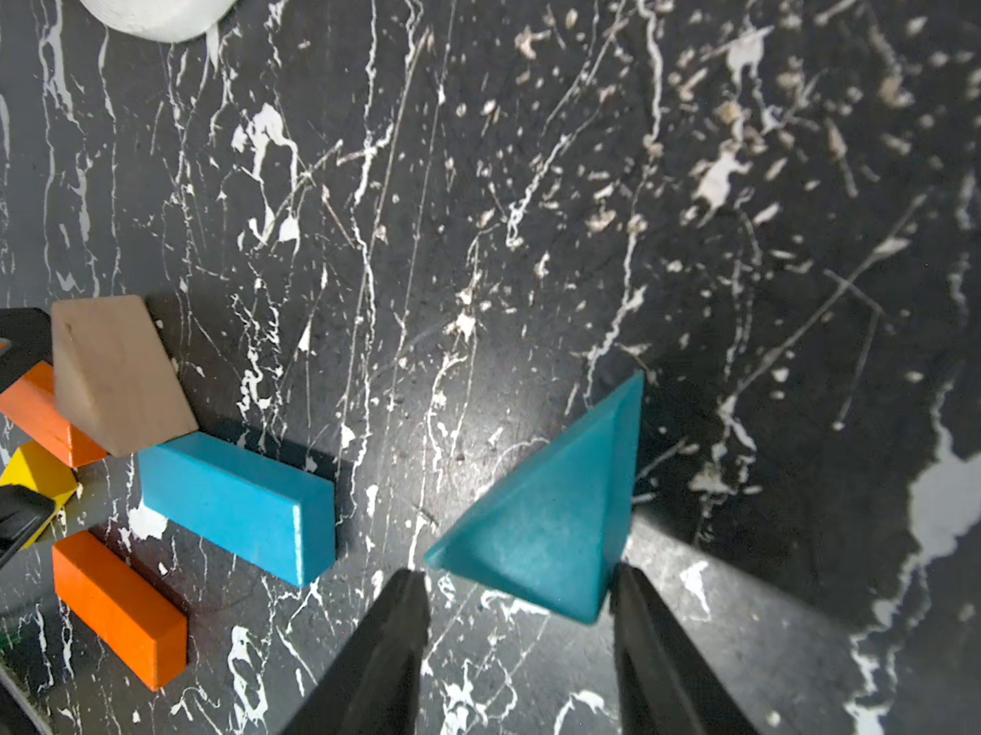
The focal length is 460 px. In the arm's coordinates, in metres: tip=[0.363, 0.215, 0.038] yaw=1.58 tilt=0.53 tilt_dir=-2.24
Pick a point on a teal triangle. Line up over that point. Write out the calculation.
Teal triangle: pixel (549, 519)
Spot straight below the gripper: (567, 522)
Error right in the image ≈ 0.008 m, ignoring height (the point only appears left of the landing spot because of the viewpoint)
Error up in the image ≈ 0.020 m
Image right, in the arm's axes = (cos(yaw), sin(yaw)) = (cos(1.58), sin(1.58)) = (-0.009, 1.000)
Image up, in the arm's axes = (-sin(yaw), cos(yaw)) = (-1.000, -0.009)
Move = error right × image right + error up × image up = 0.008 × (-0.009, 1.000) + 0.020 × (-1.000, -0.009) = (-0.020, 0.008) m
New position = tip + move = (0.363, 0.215) + (-0.020, 0.008) = (0.343, 0.223) m
Distance to move = √((-0.020)² + 0.008²) = 0.022 m
Lined up already (within 0.02 m)? 0.022 ≥ 0.02, so no
